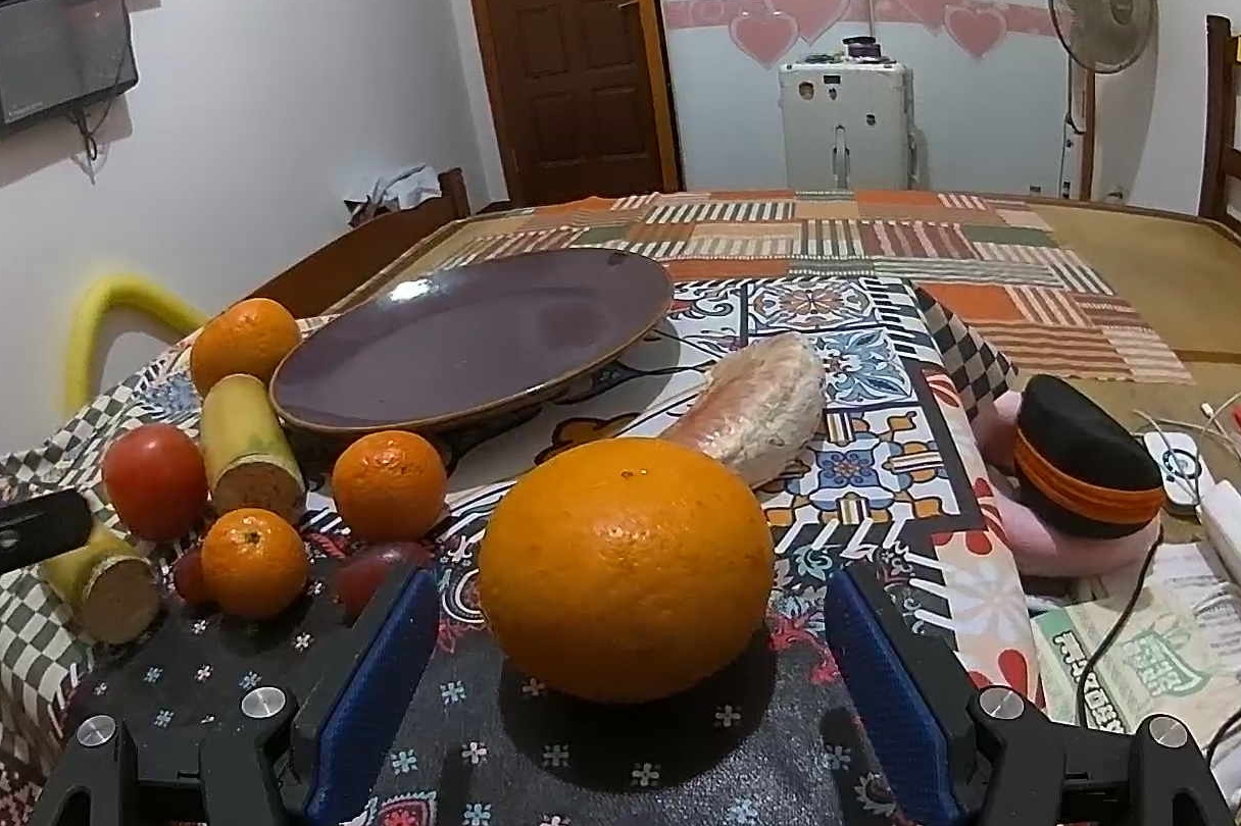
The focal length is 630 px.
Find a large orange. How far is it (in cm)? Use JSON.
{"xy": [626, 559], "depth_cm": 11.1}
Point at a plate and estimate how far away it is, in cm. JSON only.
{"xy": [490, 338], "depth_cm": 30.3}
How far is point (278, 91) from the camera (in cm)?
150.1
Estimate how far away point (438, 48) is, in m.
2.337
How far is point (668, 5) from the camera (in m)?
1.780
